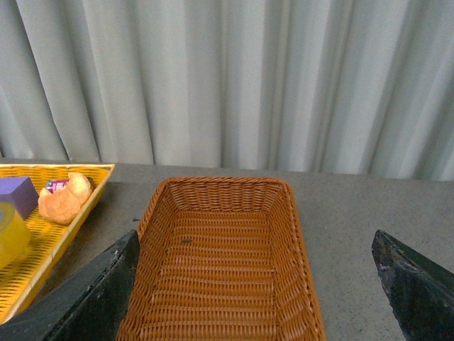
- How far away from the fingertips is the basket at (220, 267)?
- 346 mm.
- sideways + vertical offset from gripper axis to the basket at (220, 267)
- Left 19 mm, then down 265 mm.
